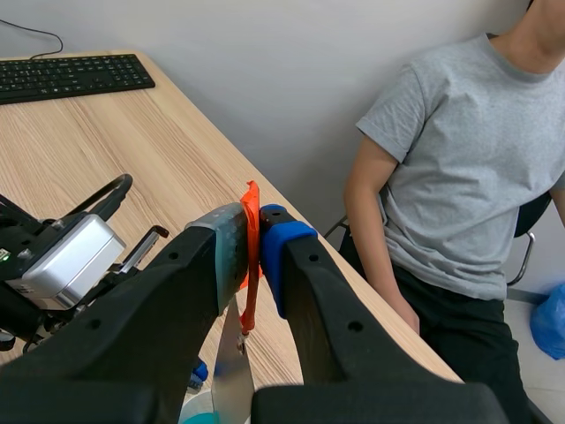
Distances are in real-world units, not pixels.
* **the point at (403, 76) distance from the point at (327, 44):** 192 millimetres.
* **which nearer the point at (324, 107) or the point at (478, 178):** The point at (478, 178).
* **deeper object, the point at (169, 277) vs the point at (157, 19):** The point at (157, 19).
* **the point at (478, 178) to the point at (169, 277) dist:** 803 millimetres.
* **the point at (403, 76) z distance from camera:** 778 millimetres.
